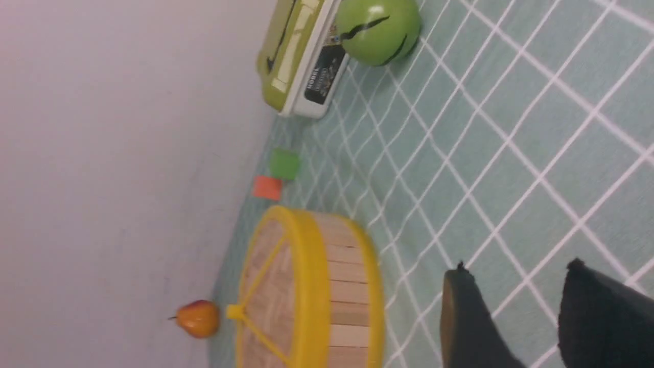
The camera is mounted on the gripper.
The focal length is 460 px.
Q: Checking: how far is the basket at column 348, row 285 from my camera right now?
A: Roughly 40.2 cm.
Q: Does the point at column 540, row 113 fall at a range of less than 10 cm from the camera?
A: No.
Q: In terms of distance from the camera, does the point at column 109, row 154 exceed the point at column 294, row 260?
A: Yes.
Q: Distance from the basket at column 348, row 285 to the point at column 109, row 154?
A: Roughly 65.8 cm.
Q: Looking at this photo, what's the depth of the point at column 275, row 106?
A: Roughly 59.1 cm.
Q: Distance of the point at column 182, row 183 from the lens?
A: Roughly 94.3 cm.
